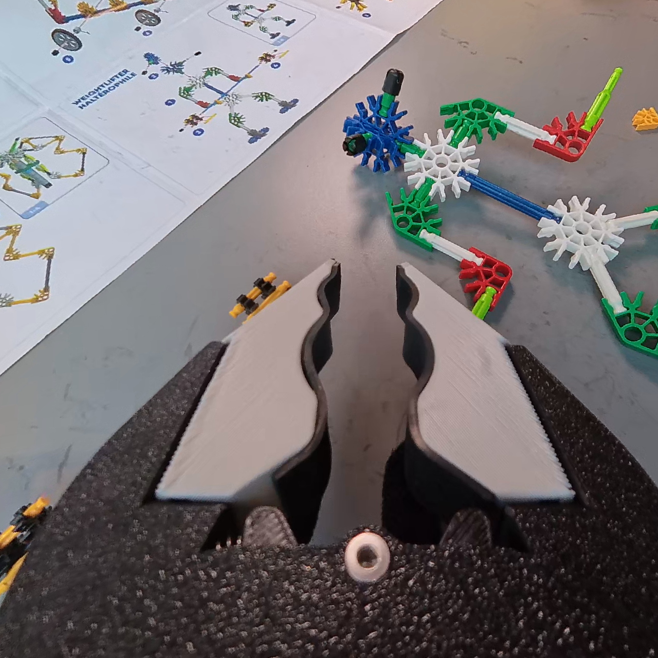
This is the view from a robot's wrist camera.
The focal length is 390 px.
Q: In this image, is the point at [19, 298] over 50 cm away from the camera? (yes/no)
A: no
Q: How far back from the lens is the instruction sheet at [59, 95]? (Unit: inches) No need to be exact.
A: about 11 in
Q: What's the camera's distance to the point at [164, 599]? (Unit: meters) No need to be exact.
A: about 0.05 m
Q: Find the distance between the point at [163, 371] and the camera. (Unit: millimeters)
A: about 184 mm
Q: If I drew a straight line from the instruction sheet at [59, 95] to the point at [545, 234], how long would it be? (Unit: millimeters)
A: about 316 mm
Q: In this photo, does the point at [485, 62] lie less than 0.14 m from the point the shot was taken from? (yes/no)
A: no
